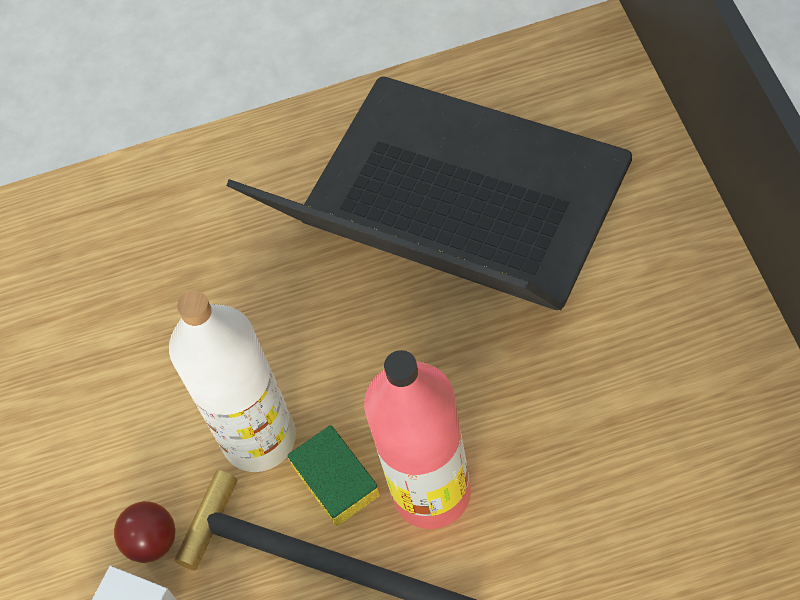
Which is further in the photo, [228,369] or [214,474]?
[214,474]

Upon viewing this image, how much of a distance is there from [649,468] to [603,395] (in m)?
0.10

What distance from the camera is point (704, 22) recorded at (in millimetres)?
1513

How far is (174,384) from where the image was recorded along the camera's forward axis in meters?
1.61

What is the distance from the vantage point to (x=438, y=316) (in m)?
1.61

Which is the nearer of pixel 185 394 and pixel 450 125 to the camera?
pixel 185 394

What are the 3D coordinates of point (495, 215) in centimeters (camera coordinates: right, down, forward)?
(11.7, -10.4, 165.9)

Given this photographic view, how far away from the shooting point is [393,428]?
127.5 cm

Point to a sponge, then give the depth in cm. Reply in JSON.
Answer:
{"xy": [334, 475], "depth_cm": 149.1}

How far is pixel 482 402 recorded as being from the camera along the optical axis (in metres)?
1.55

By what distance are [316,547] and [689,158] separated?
0.67 meters

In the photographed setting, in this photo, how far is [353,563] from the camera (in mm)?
1445

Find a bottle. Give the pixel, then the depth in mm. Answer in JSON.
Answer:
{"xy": [231, 383], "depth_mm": 1352}

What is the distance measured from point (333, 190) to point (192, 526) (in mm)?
468

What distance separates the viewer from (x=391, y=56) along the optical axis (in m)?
2.81

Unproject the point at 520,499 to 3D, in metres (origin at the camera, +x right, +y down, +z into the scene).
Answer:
(0.133, 0.220, 1.486)

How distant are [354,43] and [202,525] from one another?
61.85 inches

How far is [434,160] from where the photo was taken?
1710 millimetres

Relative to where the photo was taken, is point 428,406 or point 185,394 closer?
point 428,406
